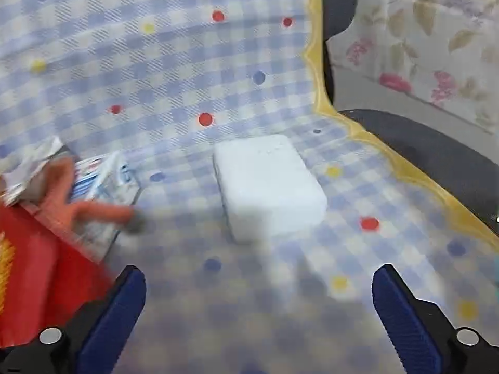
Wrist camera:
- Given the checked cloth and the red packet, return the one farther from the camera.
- The checked cloth
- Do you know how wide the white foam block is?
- 7.1 centimetres
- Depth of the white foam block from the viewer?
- 23.2 centimetres
